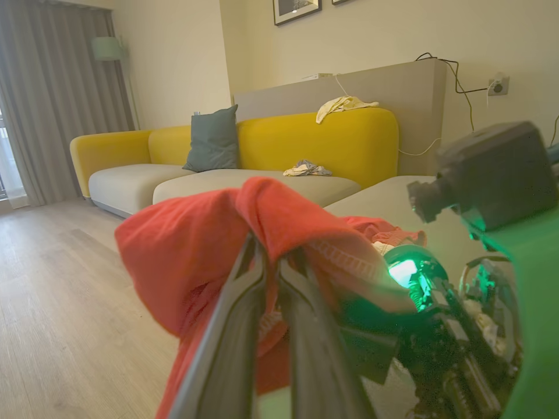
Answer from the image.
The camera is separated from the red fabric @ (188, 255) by 11cm.
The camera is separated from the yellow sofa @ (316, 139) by 152cm.
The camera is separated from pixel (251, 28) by 232cm.
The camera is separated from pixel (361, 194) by 102cm.
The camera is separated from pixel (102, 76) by 312cm.
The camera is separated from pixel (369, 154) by 138cm.
